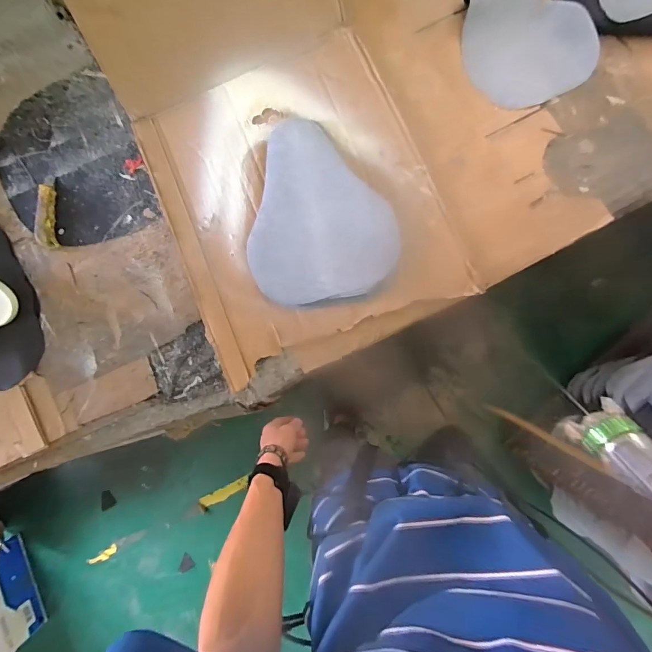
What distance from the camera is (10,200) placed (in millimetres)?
674

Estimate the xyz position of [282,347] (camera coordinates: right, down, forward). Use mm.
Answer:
(-85, 36, 702)

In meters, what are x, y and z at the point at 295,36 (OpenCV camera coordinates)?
(-0.061, -0.564, 0.681)

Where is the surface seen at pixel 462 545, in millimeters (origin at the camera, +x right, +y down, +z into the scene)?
(128, 207, 406)

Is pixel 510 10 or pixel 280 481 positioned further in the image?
pixel 510 10

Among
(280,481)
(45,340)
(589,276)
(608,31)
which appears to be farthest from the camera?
(589,276)

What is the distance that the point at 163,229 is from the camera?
685 millimetres

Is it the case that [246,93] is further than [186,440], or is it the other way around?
[186,440]

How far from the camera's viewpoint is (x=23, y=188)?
681 millimetres

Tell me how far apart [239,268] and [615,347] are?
1441 millimetres

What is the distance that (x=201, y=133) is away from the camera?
2.246ft

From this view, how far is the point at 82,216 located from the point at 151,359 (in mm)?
313

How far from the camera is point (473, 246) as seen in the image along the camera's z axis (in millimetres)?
674

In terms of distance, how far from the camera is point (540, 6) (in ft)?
2.29

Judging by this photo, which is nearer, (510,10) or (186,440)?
(510,10)

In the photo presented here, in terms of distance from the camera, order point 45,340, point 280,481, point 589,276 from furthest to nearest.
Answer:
point 589,276, point 45,340, point 280,481

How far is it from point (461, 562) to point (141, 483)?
1.46 metres

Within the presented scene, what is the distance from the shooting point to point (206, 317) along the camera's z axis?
0.68 meters

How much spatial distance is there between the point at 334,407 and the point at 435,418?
35.5 cm

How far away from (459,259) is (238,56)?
56.9 centimetres

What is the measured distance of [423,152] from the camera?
0.68m

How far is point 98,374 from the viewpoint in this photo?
0.69 meters

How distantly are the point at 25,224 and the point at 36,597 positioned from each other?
158.4 centimetres
